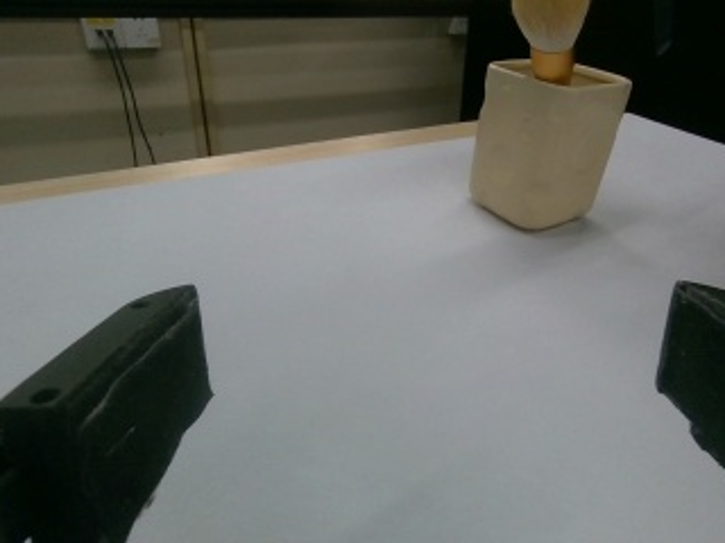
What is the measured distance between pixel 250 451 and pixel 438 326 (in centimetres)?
12.1

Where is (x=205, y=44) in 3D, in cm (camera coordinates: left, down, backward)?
(43.6, -63.3, -138.1)

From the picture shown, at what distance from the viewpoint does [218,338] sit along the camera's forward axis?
0.855 feet

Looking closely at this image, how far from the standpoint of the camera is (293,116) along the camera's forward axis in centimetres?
161.9

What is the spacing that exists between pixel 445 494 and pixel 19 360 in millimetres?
209

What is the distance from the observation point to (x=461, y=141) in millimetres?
536

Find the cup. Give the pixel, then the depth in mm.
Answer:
(547, 141), 325 mm

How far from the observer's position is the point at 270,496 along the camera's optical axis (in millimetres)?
188

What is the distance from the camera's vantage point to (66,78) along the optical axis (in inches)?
49.05

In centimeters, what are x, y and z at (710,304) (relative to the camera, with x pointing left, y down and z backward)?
(-5.6, 0.5, -7.7)

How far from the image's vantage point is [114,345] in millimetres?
71

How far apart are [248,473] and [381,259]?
0.172m

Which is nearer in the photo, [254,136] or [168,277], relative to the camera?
[168,277]

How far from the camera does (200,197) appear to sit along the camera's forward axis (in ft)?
1.296

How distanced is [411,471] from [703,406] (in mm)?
139

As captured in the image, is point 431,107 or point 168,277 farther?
point 431,107

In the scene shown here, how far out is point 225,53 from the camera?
1.422 m

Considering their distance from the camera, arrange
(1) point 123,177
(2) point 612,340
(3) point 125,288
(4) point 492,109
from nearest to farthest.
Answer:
(2) point 612,340
(3) point 125,288
(4) point 492,109
(1) point 123,177
